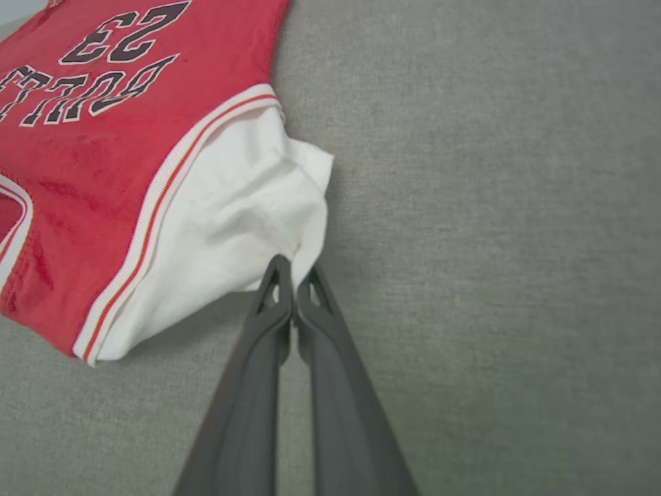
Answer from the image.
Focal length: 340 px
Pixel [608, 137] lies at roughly 150mm from the camera.
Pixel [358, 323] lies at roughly 135mm from the camera.
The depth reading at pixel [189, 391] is 136mm.
